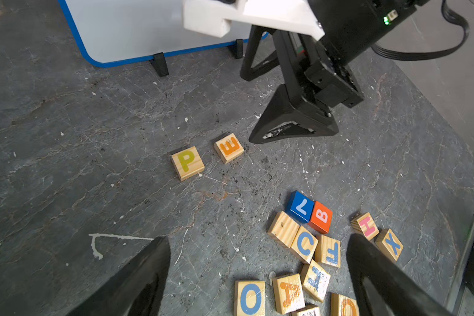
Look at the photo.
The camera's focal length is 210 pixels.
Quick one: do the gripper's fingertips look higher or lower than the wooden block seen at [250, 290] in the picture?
In the picture, the gripper's fingertips appear higher than the wooden block seen at [250, 290].
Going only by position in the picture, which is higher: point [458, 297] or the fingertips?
In the picture, the fingertips appear higher than point [458, 297].
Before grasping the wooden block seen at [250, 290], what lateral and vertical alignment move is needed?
The move is 0.9 centimeters left and 14.4 centimeters down.
